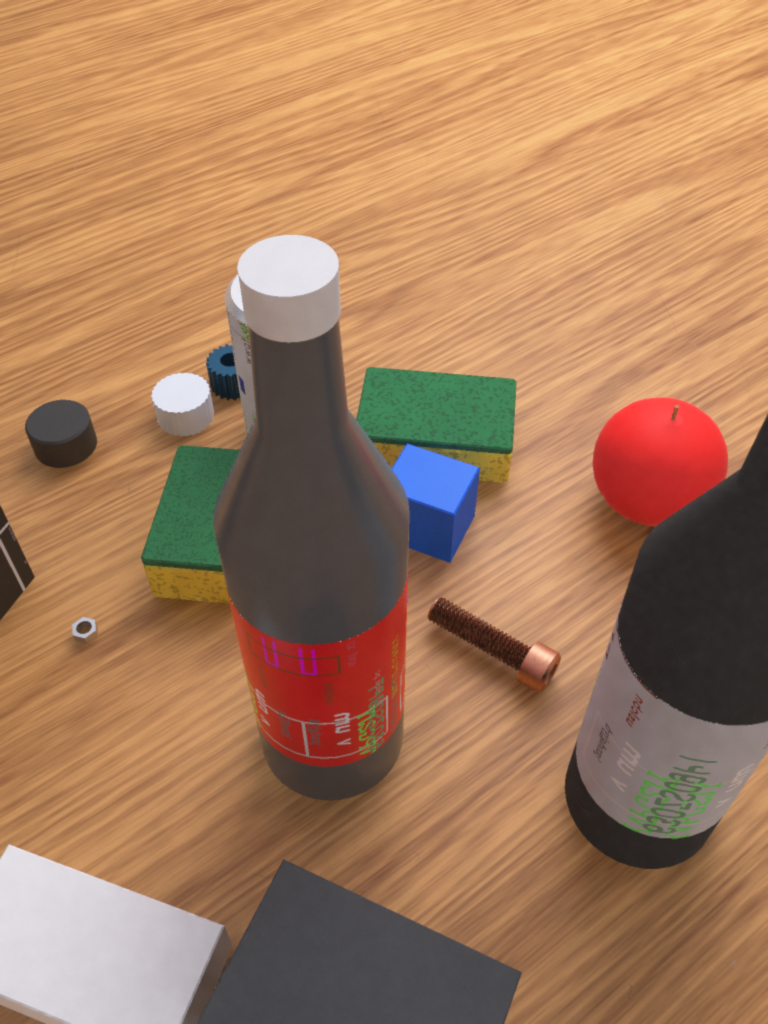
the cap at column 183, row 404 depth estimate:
648 millimetres
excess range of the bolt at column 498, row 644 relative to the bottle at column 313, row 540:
190 millimetres
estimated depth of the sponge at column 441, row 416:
624 millimetres
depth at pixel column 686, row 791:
404 millimetres
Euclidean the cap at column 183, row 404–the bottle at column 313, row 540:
334 millimetres
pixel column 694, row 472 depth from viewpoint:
557 millimetres
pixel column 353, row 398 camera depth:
684 millimetres
